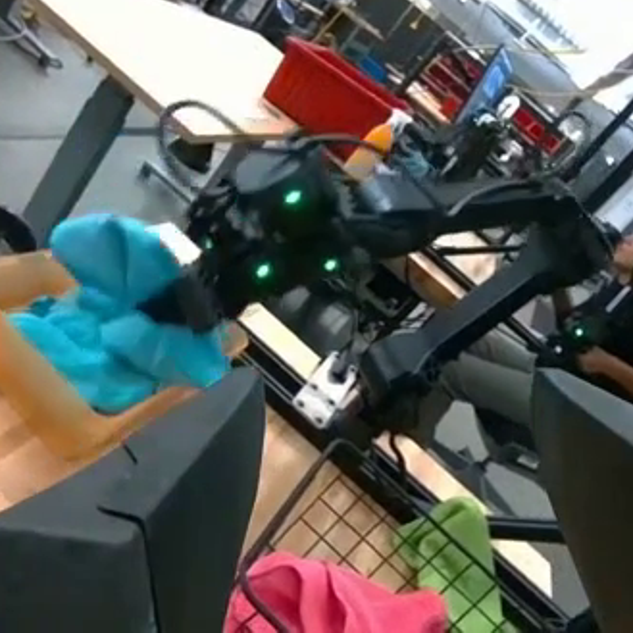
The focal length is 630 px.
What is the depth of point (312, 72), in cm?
200.5
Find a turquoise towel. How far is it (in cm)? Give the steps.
Location: (124, 354)
Edges: (50, 244), (186, 383)
Size in the image = √((186 - 50)² + (383 - 244)²) = 194 px
Actual size ≈ 17.0 cm
Depth = focal length · actual size / size in the image = 630 · 17.0 / 194 = 55.2 cm
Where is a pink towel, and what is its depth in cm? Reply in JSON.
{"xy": [326, 601], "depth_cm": 47.6}
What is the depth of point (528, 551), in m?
0.856
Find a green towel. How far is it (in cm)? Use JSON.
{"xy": [453, 568], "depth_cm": 68.0}
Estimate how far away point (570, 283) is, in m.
0.680
